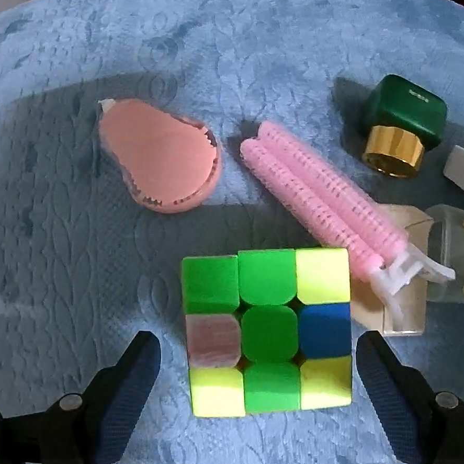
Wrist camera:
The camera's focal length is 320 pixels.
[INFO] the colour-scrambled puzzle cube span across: 0.052 m.
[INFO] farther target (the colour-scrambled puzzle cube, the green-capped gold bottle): The green-capped gold bottle.
